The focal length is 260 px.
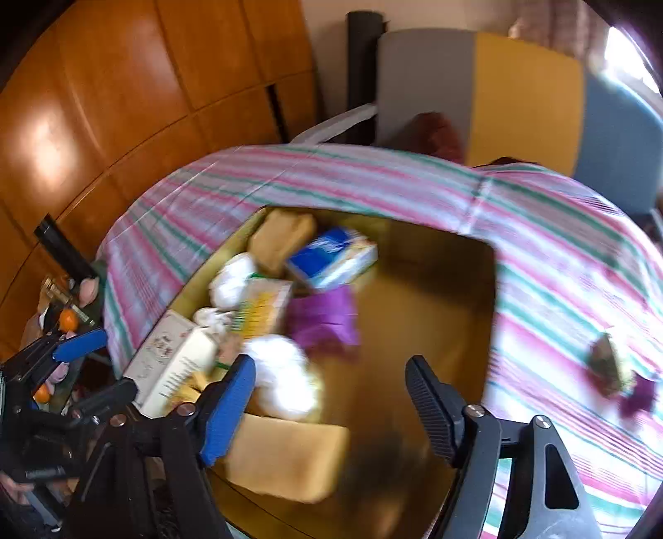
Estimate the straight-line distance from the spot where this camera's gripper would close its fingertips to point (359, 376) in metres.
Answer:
0.080

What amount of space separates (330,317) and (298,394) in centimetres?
6.3

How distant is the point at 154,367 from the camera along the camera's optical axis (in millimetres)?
173

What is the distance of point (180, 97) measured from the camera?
0.606m

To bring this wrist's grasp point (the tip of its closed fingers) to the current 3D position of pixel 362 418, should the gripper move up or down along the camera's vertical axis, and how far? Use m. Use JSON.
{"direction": "down", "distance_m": 0.062}

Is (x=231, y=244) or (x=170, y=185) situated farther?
(x=170, y=185)

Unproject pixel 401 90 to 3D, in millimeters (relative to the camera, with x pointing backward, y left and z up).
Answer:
(-680, -255, 713)

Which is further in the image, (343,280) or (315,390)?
(343,280)

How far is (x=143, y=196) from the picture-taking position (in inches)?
24.56

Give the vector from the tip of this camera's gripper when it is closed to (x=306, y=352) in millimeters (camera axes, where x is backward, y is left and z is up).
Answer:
(-89, 22, -19)

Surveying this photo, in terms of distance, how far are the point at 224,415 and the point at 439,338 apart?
182mm

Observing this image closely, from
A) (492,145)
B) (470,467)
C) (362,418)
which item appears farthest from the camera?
(492,145)

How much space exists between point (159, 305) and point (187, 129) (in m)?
0.802

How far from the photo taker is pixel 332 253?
0.792 ft

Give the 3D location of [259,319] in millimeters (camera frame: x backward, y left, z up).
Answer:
(-215, 61, -26)

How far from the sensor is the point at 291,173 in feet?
1.473

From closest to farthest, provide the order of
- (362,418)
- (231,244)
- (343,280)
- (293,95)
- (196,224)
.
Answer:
1. (362,418)
2. (343,280)
3. (231,244)
4. (196,224)
5. (293,95)

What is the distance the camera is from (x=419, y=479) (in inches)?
5.38

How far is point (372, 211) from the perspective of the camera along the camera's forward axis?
33.0 cm

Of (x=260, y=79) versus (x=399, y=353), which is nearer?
(x=399, y=353)

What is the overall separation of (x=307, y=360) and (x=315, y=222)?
0.150 meters

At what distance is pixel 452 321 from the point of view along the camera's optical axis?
21.0 centimetres

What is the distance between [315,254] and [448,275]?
0.445 ft

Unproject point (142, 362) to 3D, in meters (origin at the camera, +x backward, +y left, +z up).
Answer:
(-0.177, 0.169, -0.066)

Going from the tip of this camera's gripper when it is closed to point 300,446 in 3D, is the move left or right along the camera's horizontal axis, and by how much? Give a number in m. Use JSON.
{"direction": "left", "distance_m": 0.020}

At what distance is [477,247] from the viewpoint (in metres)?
0.201

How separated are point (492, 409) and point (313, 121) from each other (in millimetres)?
1424
